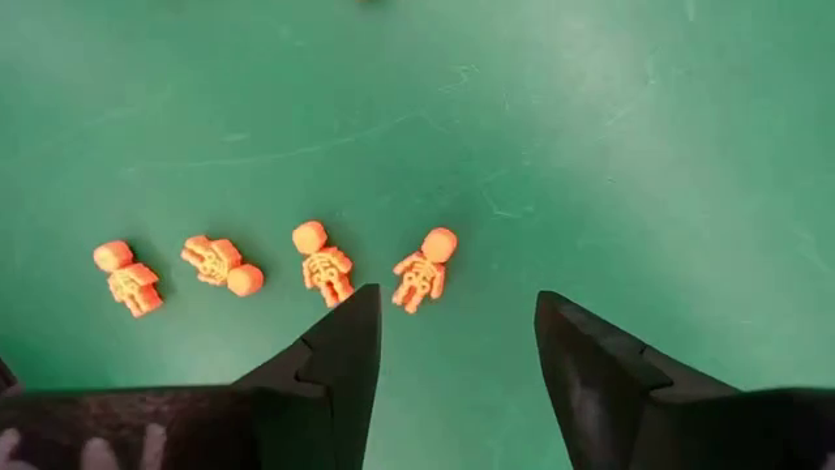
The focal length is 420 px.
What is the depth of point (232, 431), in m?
0.038
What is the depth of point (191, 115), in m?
0.183
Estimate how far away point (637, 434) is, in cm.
6.2
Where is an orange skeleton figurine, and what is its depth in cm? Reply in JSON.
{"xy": [422, 269], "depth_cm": 16.7}
